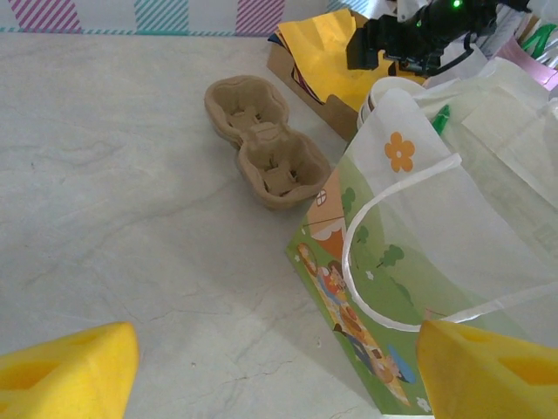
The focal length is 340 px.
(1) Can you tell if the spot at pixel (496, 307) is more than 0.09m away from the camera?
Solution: Yep.
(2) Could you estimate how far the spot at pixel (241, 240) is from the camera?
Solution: Approx. 0.425m.
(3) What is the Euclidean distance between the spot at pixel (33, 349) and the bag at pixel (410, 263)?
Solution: Approx. 0.216m.
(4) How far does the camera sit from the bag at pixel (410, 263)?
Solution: Approx. 0.234m.
